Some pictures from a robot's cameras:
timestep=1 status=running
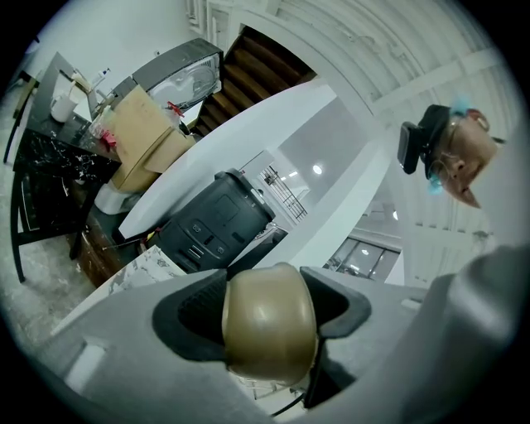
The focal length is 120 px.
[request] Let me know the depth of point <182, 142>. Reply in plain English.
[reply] Roughly 0.59 metres from the viewpoint.
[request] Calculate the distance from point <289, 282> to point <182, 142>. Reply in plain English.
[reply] Straight line: 0.83 metres.
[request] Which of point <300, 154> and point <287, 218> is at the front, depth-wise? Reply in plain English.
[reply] Point <300, 154>, by the look of it.
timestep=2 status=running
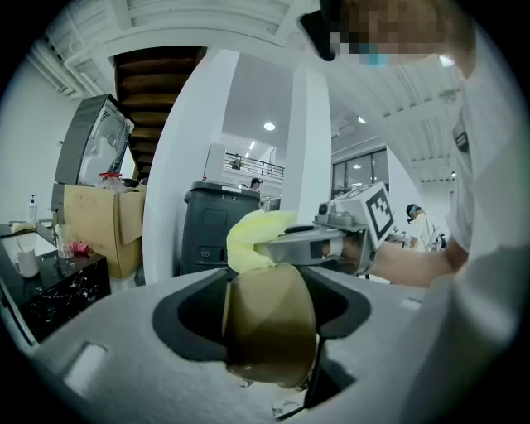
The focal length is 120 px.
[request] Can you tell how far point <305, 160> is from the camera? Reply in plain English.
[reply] It's 0.64 metres away.
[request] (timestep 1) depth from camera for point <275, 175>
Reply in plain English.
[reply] I'd estimate 6.27 metres.
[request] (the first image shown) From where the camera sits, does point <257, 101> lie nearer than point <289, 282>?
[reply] no
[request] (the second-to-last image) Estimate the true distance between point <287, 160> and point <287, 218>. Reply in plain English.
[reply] I get 2.94 metres.
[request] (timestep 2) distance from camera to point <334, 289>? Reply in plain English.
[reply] Estimated at 0.07 metres.
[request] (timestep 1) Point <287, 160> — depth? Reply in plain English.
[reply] 5.91 metres, roughly.
